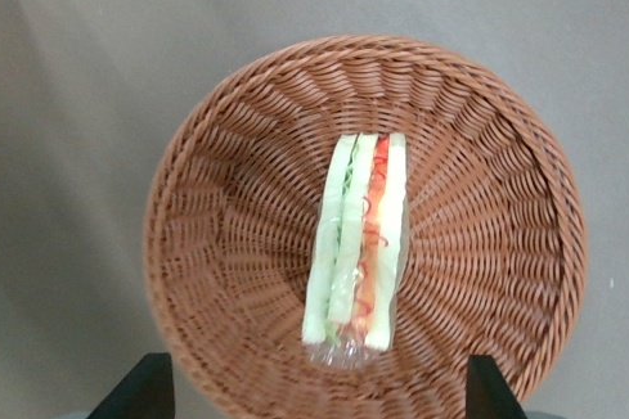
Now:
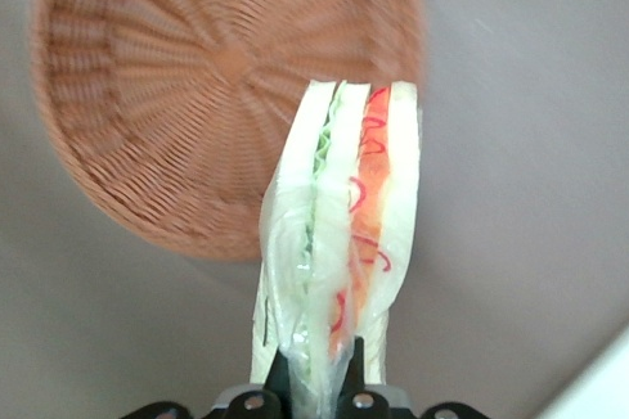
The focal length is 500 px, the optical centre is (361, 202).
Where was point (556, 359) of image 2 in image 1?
out of view
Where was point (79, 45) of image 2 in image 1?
[202, 184]
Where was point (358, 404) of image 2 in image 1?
on the gripper
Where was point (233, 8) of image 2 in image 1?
hidden
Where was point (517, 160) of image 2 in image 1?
[599, 409]
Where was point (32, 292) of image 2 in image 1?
[52, 395]
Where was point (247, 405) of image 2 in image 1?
on the gripper
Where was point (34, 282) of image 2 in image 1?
[57, 386]
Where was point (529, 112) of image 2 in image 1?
[624, 371]
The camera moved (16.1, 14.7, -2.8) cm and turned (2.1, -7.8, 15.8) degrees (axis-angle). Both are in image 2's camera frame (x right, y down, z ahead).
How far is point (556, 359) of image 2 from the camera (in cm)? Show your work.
In image 1: out of view, so can't triangulate
Estimated depth ≈ 40.6 cm
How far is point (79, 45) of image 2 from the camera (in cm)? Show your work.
In image 1: (202, 184)
Lens distortion: small
Corrected for the turn = (202, 184) rotated by (-2.1, 7.8, -15.8) degrees = (277, 236)
Parallax in x = 277 − 79 = 198 px
Pixels from centre = 277 − 361 = -84 px
Depth = (focal length × move right − pixels from centre × move ahead) / parallax = (500 × 16.1 − (-84) × (-2.8)) / 198 = (8050 − 235.2) / 198 = 7814.8 / 198 = 39.5 cm
